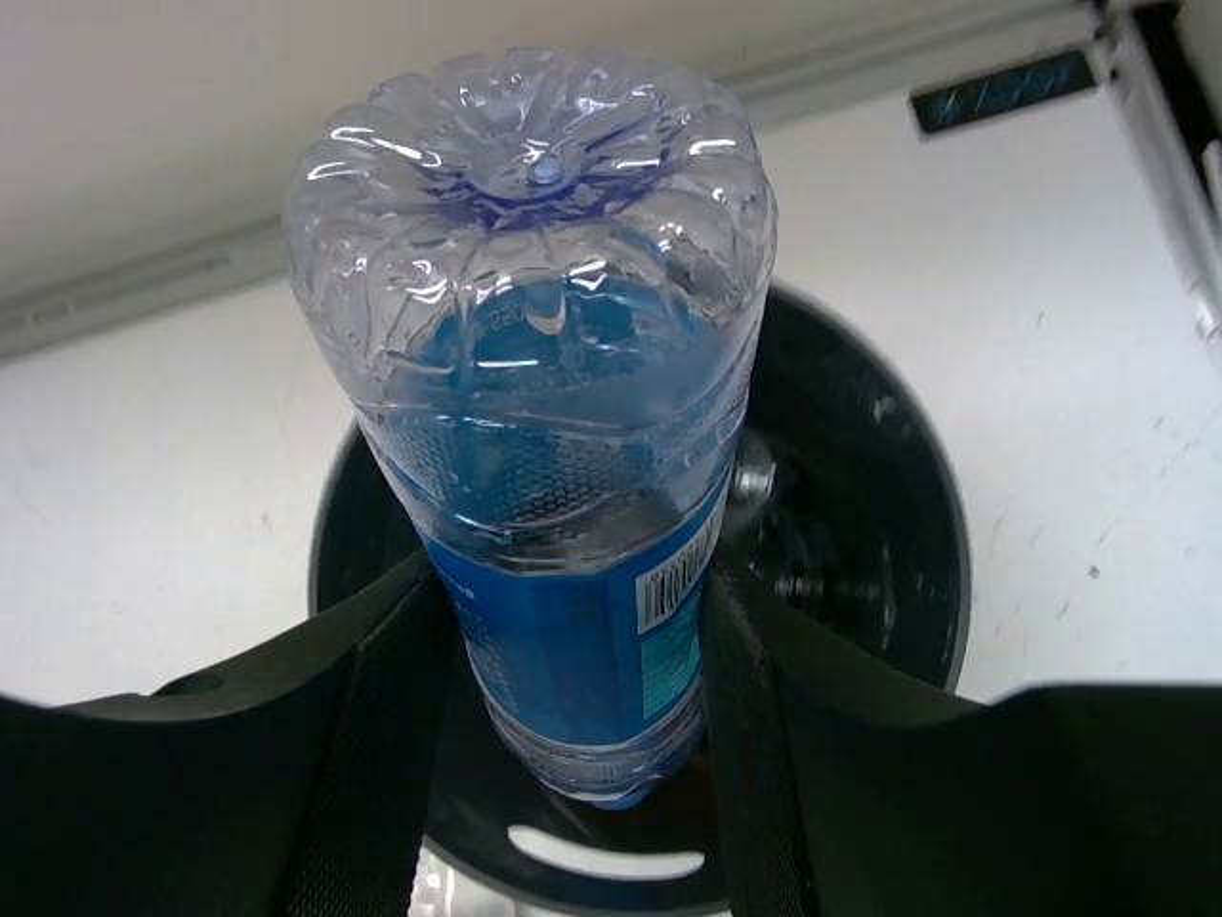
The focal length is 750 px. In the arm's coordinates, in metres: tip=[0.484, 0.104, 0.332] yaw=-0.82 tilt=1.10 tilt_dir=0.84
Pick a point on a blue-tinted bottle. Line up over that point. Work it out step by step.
Blue-tinted bottle: pixel (547, 365)
Where the gripper would land: (579, 553)
Offset right in the picture ≈ 0.010 m (as if seen from straight overhead; perspective puts the point's pixel left of the landing spot)
Offset up in the picture ≈ 0.017 m
Picture right, in the arm's axes = (cos(yaw), sin(yaw)) = (cos(-0.82), sin(-0.82)) = (0.682, -0.731)
Picture up, in the arm's axes = (-sin(yaw), cos(yaw)) = (0.731, 0.682)
Move = offset right × picture right + offset up × picture up = 0.010 × (0.682, -0.731) + 0.017 × (0.731, 0.682) = (0.019, 0.004) m
Goal = tip + move = (0.484, 0.104) + (0.019, 0.004) = (0.503, 0.108) m
Distance to move = √(0.019² + 0.004²) = 0.019 m
Lined up before moving (within 0.02 m)? 0.019 < 0.02, so yes
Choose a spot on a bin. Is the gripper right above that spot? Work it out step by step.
Bin: pixel (898, 516)
Where the gripper would land: (579, 553)
Offset right in the picture ≈ 0.077 m
Offset up in the picture ≈ 0.018 m
Picture right, in the arm's axes = (cos(yaw), sin(yaw)) = (cos(-0.82), sin(-0.82)) = (0.682, -0.731)
Picture up, in the arm's axes = (-sin(yaw), cos(yaw)) = (0.731, 0.682)
Move = offset right × picture right + offset up × picture up = 0.077 × (0.682, -0.731) + 0.018 × (0.731, 0.682) = (0.066, -0.044) m
Goal = tip + move = (0.484, 0.104) + (0.066, -0.044) = (0.550, 0.060) m
Distance to move = √(0.066² + (-0.044)²) = 0.079 m
Lined up (within 0.02 m)? 0.079 ≥ 0.02, so no
